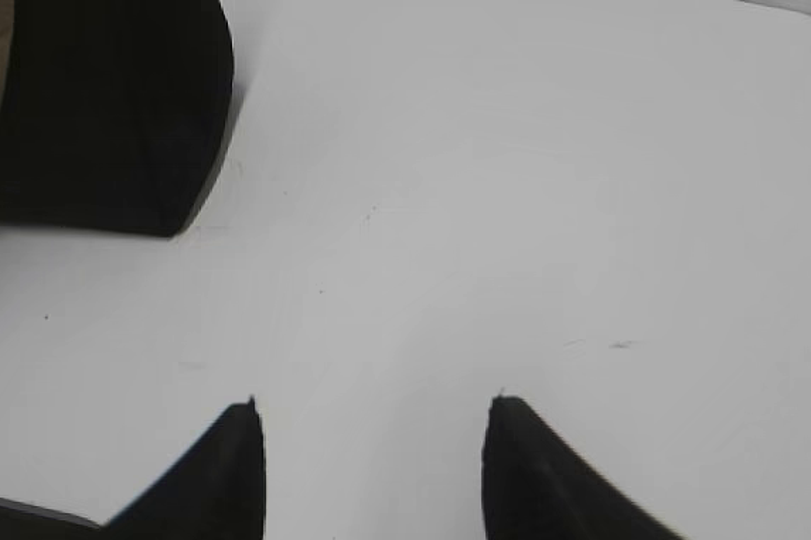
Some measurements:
Input: How far across, left or right, is the bag at x=81, y=109 from the jaws? (in m) Leave out the unit. Count right as positive.
Output: -0.151
Input: In the end effector frame, what up/down move lines me up with the bag at x=81, y=109? (in m) Leave out the unit. Positive means down.
Output: -0.019
Input: Robot self-check: advance 0.7 metres in gripper direction; still short of the bag at x=81, y=109?
Output: no
